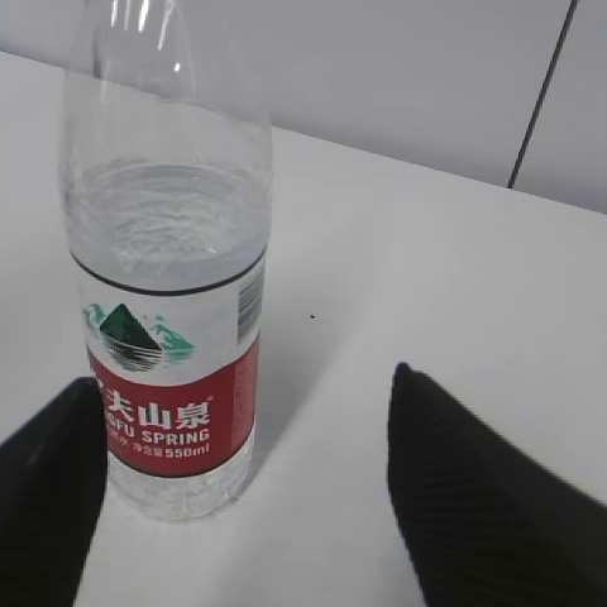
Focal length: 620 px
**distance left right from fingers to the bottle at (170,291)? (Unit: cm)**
Approximately 2.1 cm left.

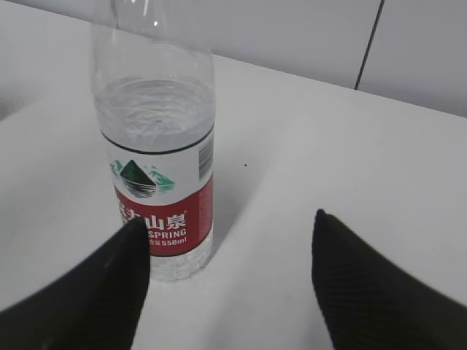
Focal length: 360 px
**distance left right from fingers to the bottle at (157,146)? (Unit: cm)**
Approximately 3.5 cm left.

